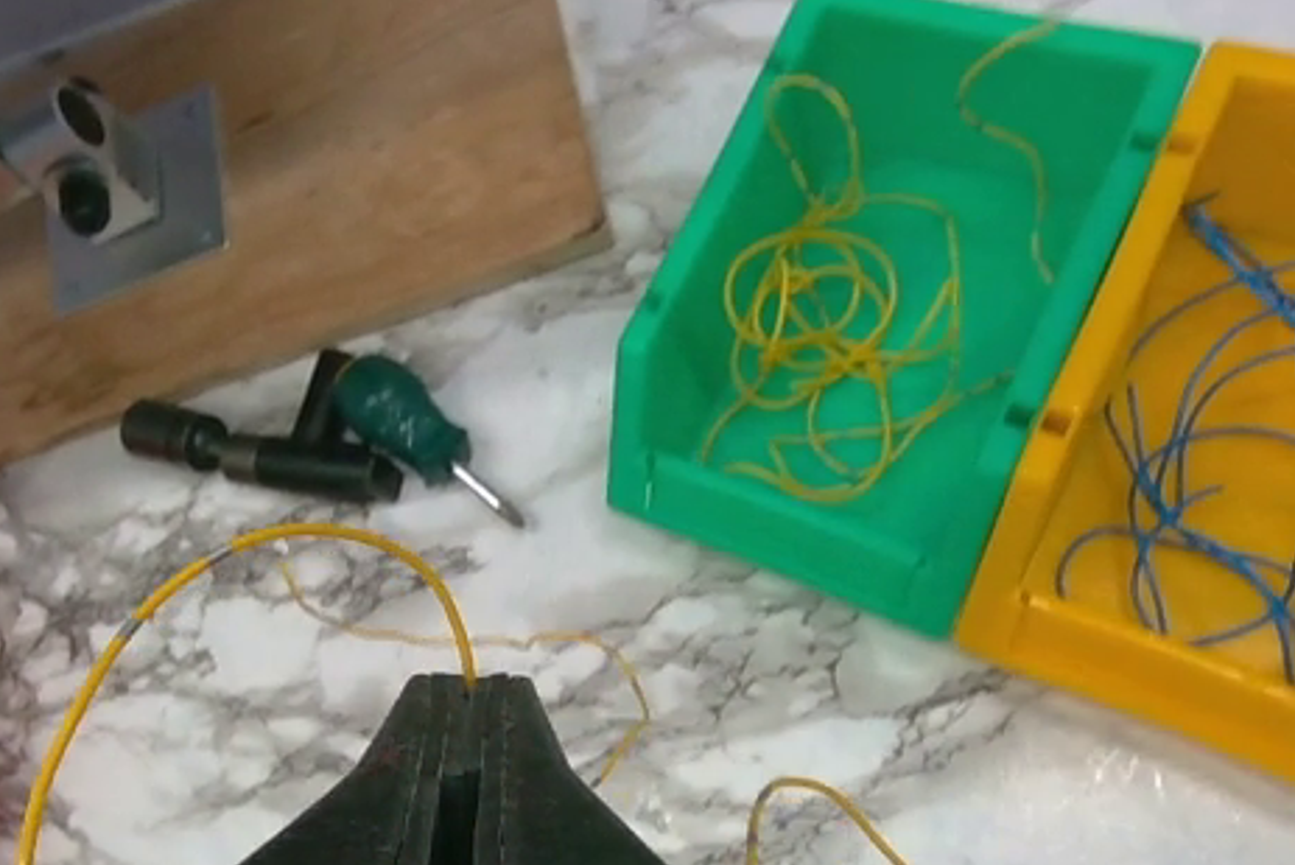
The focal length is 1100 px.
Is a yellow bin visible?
yes

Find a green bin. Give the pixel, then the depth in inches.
792,510, 13.5 inches

